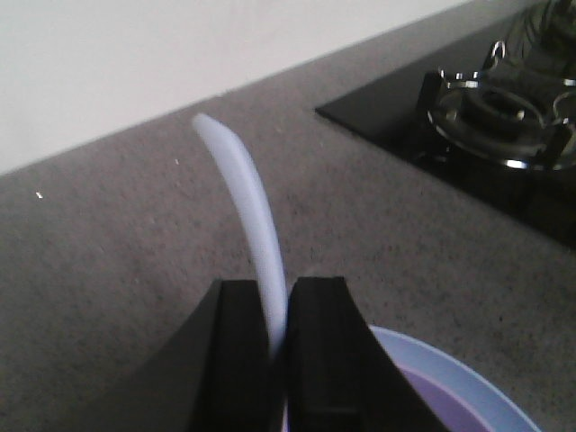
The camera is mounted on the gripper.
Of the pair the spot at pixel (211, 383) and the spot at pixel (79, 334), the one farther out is the spot at pixel (79, 334).
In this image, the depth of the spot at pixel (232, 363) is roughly 0.08 m.
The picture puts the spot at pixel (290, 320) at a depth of 0.10 m.
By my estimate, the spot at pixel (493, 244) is 0.41 m from the camera.
